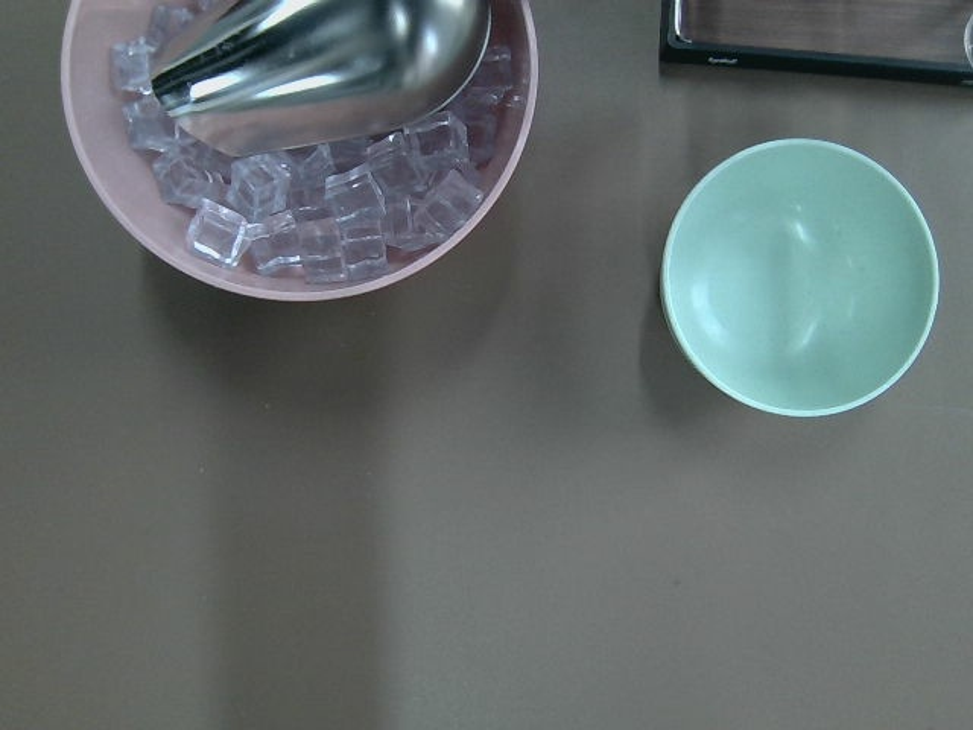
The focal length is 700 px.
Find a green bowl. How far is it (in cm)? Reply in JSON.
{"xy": [801, 269], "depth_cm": 38.5}
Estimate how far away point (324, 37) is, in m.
0.285
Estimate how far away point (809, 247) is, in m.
0.384
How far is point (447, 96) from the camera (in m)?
0.302
